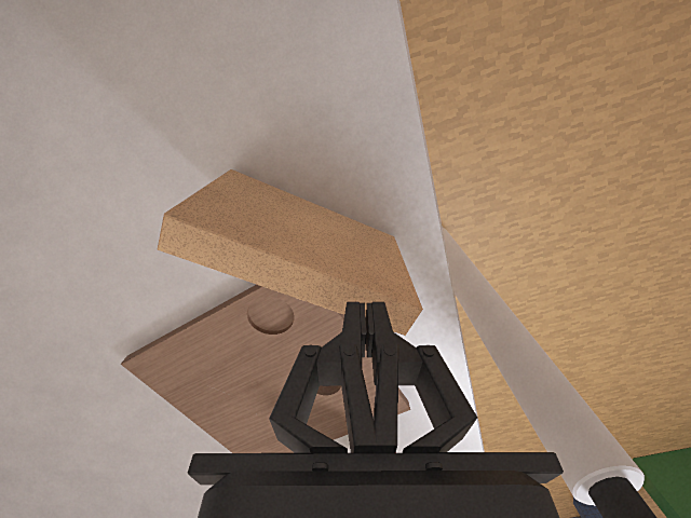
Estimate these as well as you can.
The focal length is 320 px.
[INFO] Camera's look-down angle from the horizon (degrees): 63°
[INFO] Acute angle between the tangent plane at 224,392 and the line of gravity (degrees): 90°
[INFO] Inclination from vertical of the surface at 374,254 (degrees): 0°
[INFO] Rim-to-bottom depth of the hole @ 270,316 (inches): 0.2 inches
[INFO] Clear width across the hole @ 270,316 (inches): 1.7 inches
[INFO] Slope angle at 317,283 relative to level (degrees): 0°
